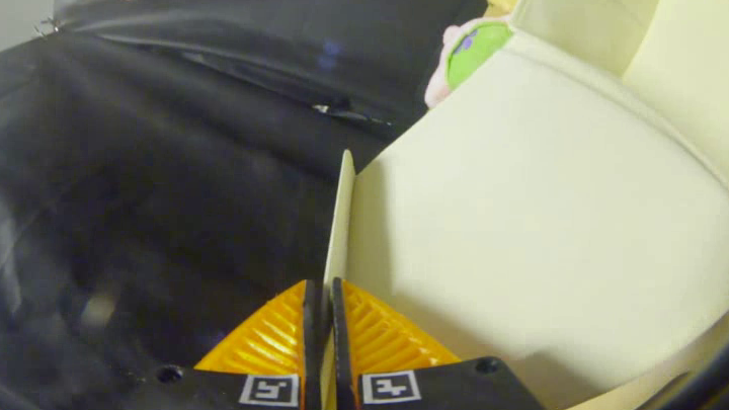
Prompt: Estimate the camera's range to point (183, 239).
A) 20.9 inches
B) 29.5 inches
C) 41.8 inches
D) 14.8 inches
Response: A

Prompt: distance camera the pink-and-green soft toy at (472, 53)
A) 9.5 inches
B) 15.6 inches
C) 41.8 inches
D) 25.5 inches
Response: B

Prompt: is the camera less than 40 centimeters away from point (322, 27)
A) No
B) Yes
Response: A

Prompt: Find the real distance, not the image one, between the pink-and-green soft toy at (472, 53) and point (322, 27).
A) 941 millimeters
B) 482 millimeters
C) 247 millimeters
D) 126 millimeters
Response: B

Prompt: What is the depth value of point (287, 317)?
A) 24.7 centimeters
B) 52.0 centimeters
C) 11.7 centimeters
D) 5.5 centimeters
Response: C

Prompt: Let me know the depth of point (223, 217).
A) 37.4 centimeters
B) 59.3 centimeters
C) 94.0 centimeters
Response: B

